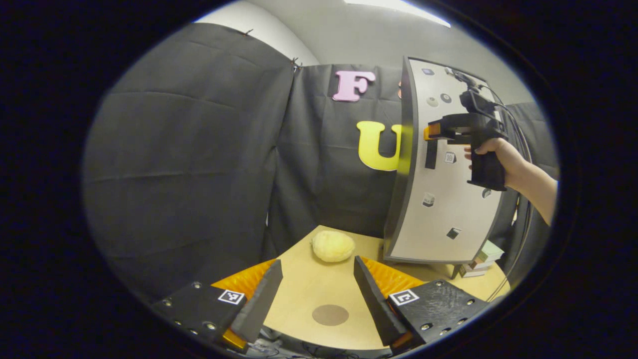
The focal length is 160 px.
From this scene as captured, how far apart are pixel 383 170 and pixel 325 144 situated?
396 millimetres

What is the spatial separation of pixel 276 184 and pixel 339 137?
0.55 m

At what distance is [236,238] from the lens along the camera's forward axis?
84.3cm

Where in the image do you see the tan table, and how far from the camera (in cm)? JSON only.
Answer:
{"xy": [309, 285], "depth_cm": 42.2}

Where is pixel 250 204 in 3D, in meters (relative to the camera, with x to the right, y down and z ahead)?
(-0.426, 0.173, 0.927)

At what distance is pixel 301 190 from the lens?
105.6cm

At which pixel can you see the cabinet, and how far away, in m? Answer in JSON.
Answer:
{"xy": [444, 214], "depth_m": 0.401}

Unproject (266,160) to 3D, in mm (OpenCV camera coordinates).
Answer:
(-341, -139, 1004)

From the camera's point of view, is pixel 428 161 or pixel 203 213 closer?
pixel 428 161

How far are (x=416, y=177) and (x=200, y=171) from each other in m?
0.90

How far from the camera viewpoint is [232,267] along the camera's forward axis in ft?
2.65

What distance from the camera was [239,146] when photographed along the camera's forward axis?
0.81 m

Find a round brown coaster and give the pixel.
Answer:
(331, 315)

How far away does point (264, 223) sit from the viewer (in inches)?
40.73

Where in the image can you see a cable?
(522, 138)

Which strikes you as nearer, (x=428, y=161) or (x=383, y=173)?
(x=428, y=161)

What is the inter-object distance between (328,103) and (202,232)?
118.0cm

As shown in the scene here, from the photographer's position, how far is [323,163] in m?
0.99

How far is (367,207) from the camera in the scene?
921 mm

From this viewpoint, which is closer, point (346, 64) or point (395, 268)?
point (395, 268)

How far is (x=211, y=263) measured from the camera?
677 millimetres
